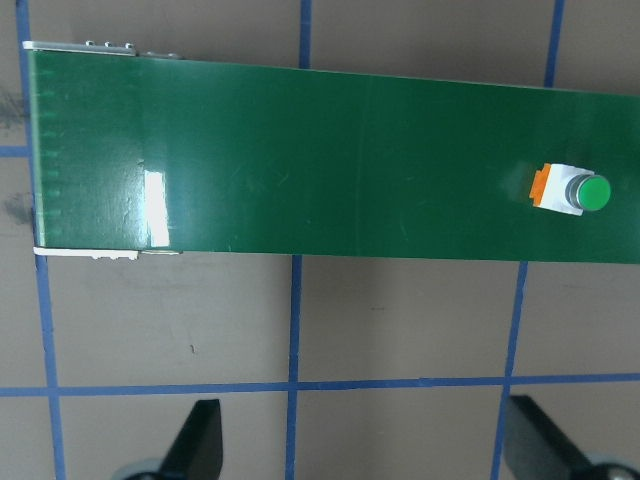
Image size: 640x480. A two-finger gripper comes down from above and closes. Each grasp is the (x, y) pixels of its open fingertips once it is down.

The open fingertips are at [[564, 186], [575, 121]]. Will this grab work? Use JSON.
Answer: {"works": false, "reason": "finger_hits_object"}

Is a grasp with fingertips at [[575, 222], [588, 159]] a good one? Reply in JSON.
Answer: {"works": true}

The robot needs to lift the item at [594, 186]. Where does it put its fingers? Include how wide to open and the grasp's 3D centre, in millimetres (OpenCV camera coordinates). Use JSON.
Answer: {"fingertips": [[561, 226], [573, 151]], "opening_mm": 64, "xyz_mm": [206, -41, 394]}

